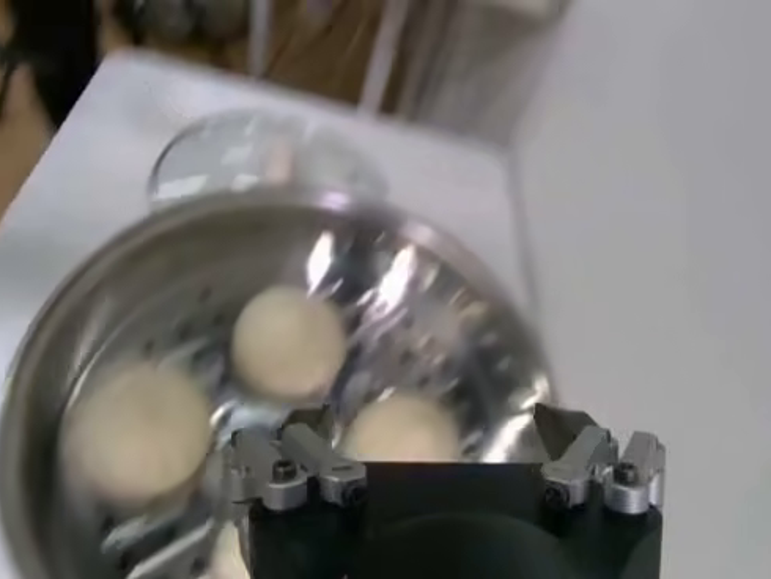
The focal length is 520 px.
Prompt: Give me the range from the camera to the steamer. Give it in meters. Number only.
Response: 0.273

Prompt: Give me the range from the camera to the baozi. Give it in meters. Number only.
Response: 0.332

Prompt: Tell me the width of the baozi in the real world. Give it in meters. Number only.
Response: 0.076

